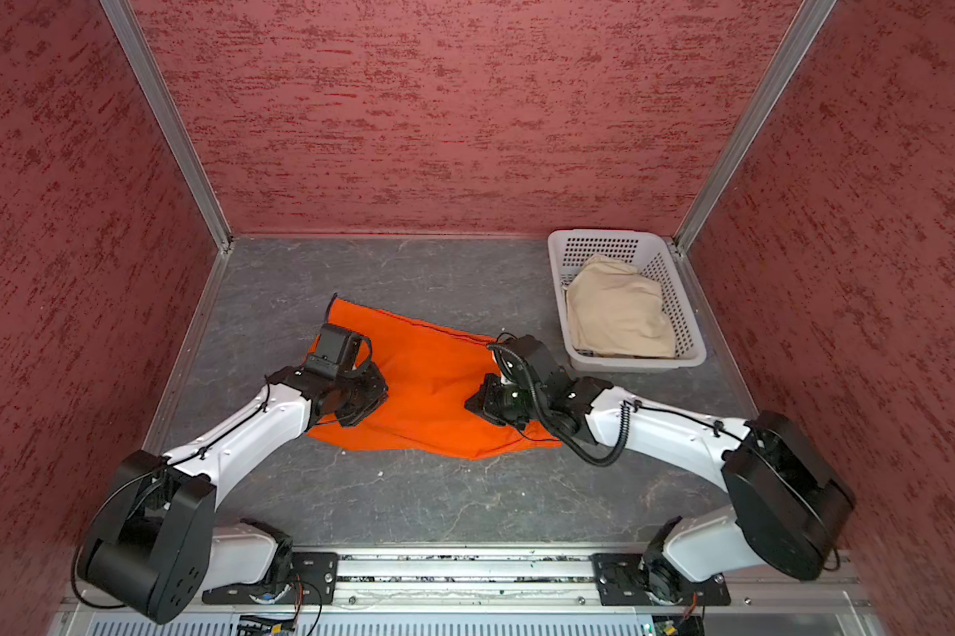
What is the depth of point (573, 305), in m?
1.038
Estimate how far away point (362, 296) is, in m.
1.120
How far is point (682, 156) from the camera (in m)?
1.090
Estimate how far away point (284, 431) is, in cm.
57.6
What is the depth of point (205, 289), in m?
1.191
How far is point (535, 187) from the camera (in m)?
1.148
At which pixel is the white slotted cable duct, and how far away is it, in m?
(201, 630), 0.714 m
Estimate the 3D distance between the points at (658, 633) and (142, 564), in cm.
72.2
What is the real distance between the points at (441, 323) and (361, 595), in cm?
52.7
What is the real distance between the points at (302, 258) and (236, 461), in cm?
75.1
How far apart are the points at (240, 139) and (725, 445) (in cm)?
103.4
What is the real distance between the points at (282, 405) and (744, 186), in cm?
104.9
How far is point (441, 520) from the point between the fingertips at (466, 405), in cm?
19.5
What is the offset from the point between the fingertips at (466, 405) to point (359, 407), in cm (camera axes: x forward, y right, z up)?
-8.6, -17.8, 1.7
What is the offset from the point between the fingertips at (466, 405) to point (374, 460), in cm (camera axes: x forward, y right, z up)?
2.3, -16.7, -10.7
